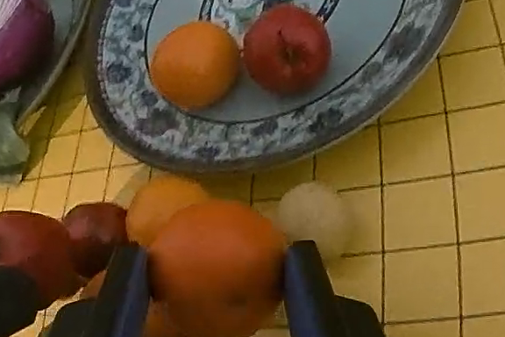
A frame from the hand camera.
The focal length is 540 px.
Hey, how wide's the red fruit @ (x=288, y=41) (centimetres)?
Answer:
3.0cm
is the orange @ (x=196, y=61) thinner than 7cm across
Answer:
yes
